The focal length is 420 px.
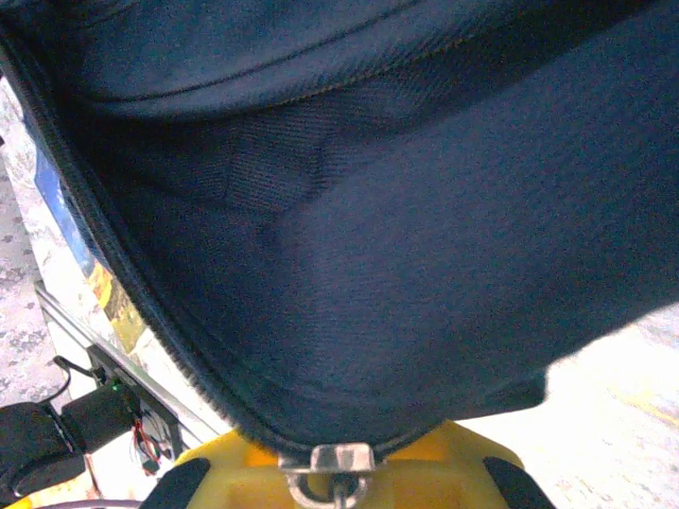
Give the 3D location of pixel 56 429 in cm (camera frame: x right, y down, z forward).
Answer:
(-29.4, 18.1, 42.3)

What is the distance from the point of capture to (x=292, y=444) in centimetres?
7.1

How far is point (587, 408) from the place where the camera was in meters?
0.143

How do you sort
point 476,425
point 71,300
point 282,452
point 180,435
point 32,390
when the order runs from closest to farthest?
point 282,452 < point 476,425 < point 180,435 < point 71,300 < point 32,390

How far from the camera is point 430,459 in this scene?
70 mm

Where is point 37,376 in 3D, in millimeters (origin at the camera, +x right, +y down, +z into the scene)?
(-517, 209, 697)

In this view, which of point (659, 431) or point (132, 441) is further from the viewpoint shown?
point (132, 441)

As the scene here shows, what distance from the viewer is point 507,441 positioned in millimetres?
170

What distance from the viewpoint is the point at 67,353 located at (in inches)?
25.30

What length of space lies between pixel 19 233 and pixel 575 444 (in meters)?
0.750

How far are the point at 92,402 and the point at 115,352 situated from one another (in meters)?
0.058

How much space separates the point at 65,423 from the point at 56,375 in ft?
1.166

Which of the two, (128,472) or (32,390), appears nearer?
(128,472)

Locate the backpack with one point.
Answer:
(403, 212)

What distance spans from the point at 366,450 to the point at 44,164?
45.1 cm

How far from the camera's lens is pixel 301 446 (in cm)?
7.0

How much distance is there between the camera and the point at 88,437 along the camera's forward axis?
43.9 cm

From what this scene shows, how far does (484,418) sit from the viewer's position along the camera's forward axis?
175mm
